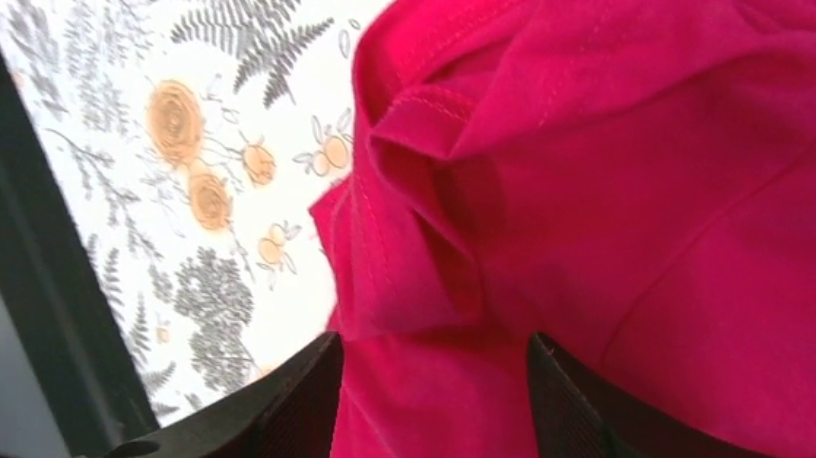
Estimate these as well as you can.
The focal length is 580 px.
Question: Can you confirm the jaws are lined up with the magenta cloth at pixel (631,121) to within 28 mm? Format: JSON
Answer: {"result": false}

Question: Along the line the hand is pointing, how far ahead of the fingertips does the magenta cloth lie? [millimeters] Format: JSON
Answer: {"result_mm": 34}

